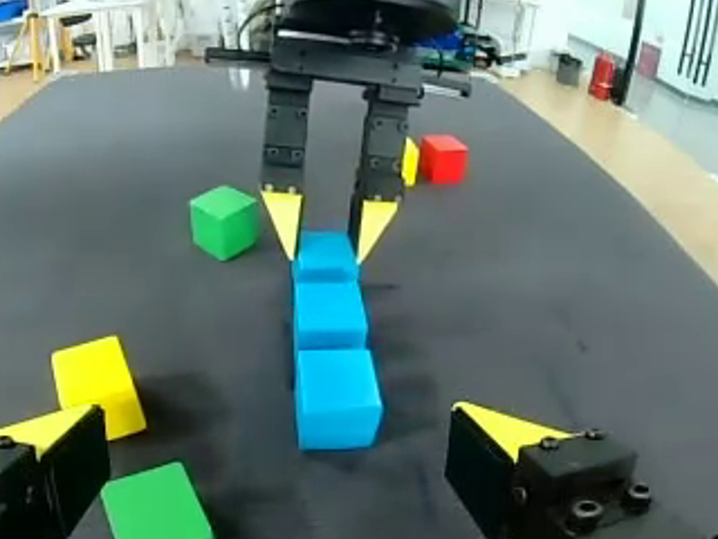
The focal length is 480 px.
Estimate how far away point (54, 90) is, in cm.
56.7
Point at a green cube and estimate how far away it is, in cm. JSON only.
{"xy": [158, 519], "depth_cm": 12.3}
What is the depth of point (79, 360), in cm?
17.2
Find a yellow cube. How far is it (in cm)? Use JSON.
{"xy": [88, 371], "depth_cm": 16.8}
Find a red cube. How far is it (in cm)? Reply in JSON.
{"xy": [443, 153], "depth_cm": 36.0}
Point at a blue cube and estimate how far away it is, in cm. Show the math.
Pixel: (337, 394)
Endpoints: (297, 398), (380, 398)
Span in pixels = 380 - 297 = 83 px
True span ~ 3.1 cm
Depth = focal length * true span / span in pixels = 480 * 3.1 / 83 = 17.9 cm
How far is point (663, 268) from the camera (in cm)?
28.8
